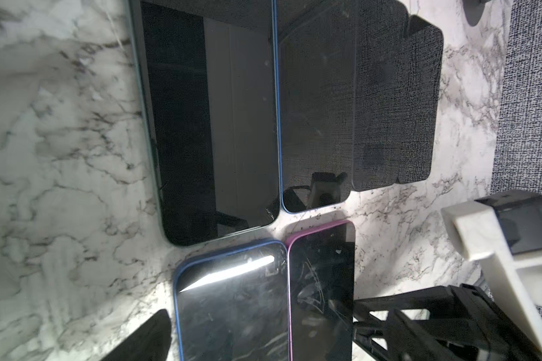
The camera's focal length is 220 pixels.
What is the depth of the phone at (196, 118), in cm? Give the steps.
True size ≈ 7.0 cm
Edge pixels: (144, 121), (276, 115)
Apparent size = √((276 - 144)² + (121 - 115)²) = 132 px
Distance from the camera = focal length · true size / apparent size = 220 · 7.0 / 132 = 11.7 cm
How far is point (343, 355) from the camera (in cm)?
20.5
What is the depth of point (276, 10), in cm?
12.4
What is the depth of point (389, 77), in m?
0.19
